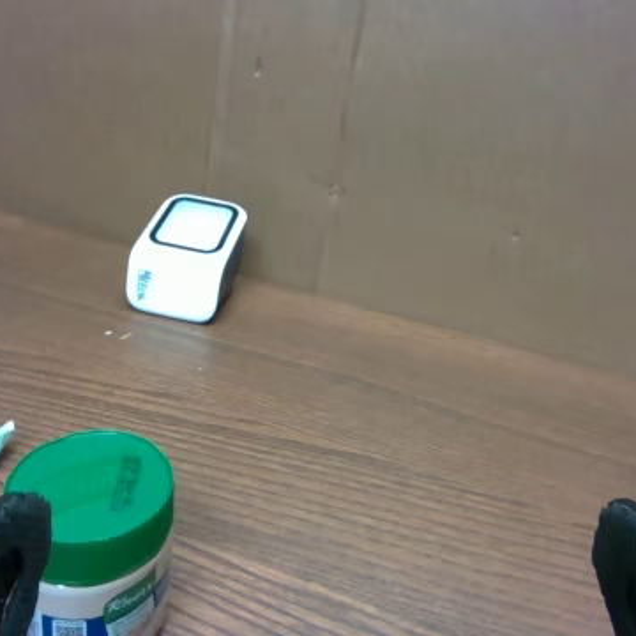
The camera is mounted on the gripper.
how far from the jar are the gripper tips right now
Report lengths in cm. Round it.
17
